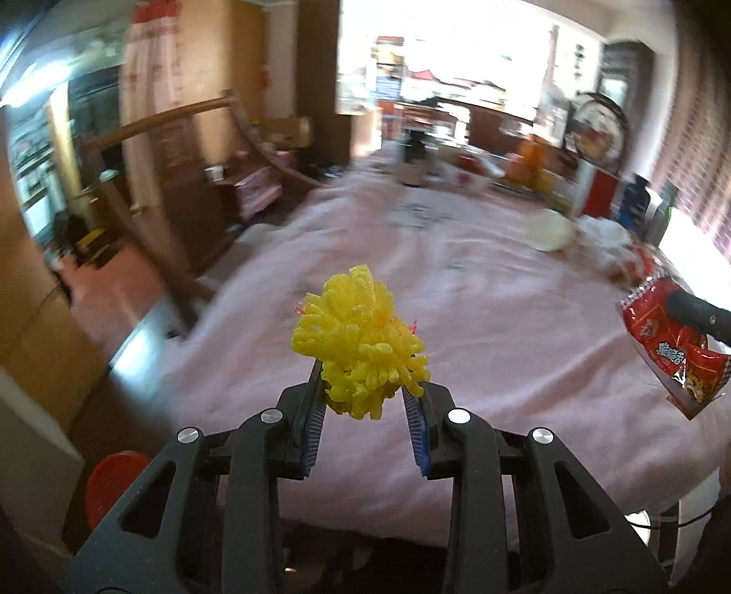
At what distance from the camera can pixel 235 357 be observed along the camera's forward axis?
0.192m

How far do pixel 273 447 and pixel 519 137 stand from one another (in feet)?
5.090

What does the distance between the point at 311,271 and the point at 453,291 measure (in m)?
0.147

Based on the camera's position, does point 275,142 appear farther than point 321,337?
Yes

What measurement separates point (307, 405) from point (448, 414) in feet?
0.142

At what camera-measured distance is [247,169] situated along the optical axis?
1624mm

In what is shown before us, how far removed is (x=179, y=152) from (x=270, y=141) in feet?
5.704

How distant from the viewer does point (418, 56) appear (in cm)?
351.2

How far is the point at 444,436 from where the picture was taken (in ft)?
0.230

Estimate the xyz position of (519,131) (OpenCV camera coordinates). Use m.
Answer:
(0.772, -0.808, 1.090)

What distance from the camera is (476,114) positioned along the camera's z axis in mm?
1095

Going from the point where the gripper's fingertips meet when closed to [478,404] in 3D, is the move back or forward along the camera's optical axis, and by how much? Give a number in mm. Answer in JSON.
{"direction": "forward", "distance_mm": 55}

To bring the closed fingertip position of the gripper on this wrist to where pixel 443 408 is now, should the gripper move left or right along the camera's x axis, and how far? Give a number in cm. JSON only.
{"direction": "right", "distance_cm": 2.5}

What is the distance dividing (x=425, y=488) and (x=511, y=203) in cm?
54.6

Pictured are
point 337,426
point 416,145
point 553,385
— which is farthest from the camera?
point 416,145

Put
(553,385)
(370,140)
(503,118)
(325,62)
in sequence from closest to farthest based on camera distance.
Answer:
(553,385)
(503,118)
(325,62)
(370,140)

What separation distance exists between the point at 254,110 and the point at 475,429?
2617 millimetres

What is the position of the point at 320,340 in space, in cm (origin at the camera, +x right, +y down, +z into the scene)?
(-1.4, 1.5, 8.4)

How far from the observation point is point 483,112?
107.9cm

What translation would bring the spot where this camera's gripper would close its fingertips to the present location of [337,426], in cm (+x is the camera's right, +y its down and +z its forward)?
(-1.8, 5.2, 3.6)

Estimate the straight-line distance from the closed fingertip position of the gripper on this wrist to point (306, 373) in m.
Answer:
0.082

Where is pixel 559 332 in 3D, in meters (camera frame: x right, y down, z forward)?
(0.210, 0.044, 0.251)

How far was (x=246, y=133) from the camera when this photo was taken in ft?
2.437

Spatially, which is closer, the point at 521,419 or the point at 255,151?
the point at 521,419

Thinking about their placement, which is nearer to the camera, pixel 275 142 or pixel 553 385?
pixel 553 385

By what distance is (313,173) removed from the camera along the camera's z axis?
2259mm

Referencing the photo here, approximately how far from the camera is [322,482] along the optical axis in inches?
5.46
